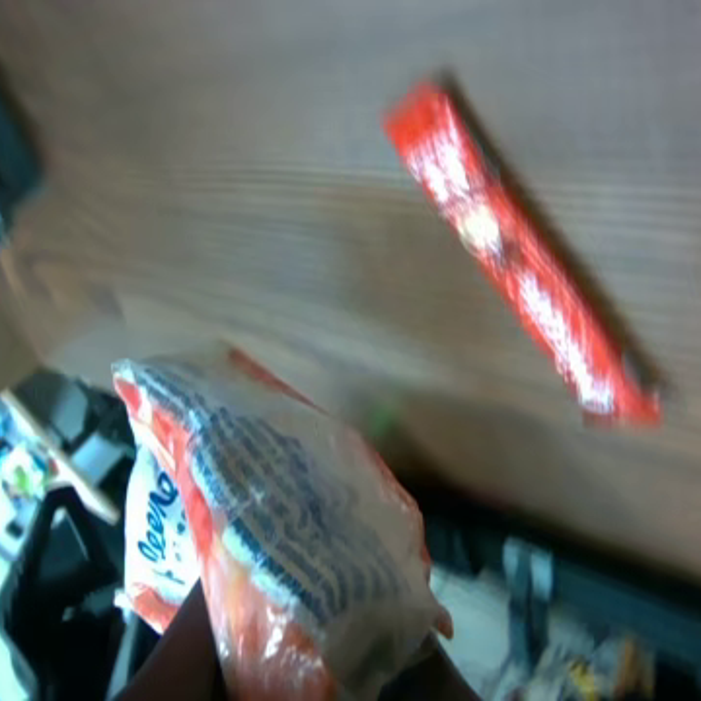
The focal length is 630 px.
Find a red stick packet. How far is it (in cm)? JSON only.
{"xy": [433, 137], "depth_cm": 22.3}
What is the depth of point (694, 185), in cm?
18.7
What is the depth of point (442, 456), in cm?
38.2
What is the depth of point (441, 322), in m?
0.299
